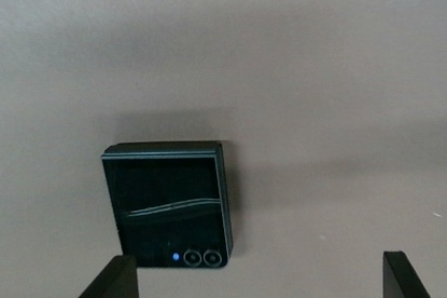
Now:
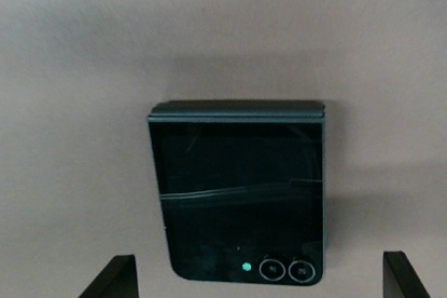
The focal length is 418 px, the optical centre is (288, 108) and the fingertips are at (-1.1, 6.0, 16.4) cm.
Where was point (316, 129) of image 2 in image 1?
[212, 162]
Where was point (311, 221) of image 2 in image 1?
[216, 224]
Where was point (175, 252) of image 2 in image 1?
[125, 247]
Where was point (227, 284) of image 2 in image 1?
[163, 269]
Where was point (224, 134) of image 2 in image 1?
[153, 167]
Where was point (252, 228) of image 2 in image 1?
[177, 229]
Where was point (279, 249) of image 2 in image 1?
[196, 243]
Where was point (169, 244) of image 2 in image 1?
[121, 241]
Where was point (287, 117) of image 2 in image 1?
[194, 153]
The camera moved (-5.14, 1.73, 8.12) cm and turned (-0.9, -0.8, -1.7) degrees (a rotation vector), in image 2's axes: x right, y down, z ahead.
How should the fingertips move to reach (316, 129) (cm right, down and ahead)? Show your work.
Same point in image 1: (212, 162)
Lens distortion: small
With the camera's turn undone = (212, 162) rotated by (0.9, 0.8, 1.7) degrees = (217, 153)
Shift in x = 217 - 316 = -99 px
Pixels from centre = 217 - 288 = -71 px
Depth = (focal length * move right - pixels from centre * move ahead) / shift = (418 * (-5.14) - (-71) * 8.12) / (-99) = (-2148.52 - (-576.52)) / (-99) = -1572 / (-99) = 15.9 cm
Right of the camera = (x - centre x) * depth / focal length = (316 - 288) * 15.9 / 418 = 1.1 cm
Down from the camera = (y - centre y) * depth / focal length = (129 - 108) * 15.9 / 418 = 0.8 cm
Offset = (right, down, depth) - fingertips = (1.1, 0.8, 15.9) - (-1.1, 6.0, 16.4) = (2.2, -5.2, -0.5) cm
Between the fingers? no
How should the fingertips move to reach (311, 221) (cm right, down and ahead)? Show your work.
Same point in image 1: (216, 224)
Lens distortion: small
With the camera's turn undone = (216, 224) rotated by (0.9, 0.8, 1.7) degrees = (219, 215)
Shift in x = 219 - 311 = -92 px
Pixels from centre = 219 - 288 = -69 px
Depth = (focal length * move right - pixels from centre * move ahead) / shift = (418 * (-5.14) - (-69) * 8.12) / (-92) = (-2148.52 - (-560.28)) / (-92) = -1588.24 / (-92) = 17.3 cm
Right of the camera = (x - centre x) * depth / focal length = (311 - 288) * 17.3 / 418 = 1.0 cm
Down from the camera = (y - centre y) * depth / focal length = (221 - 108) * 17.3 / 418 = 4.7 cm
Offset = (right, down, depth) - fingertips = (1.0, 4.7, 17.3) - (-1.1, 6.0, 16.4) = (2.1, -1.3, 0.9) cm
Between the fingers? maybe
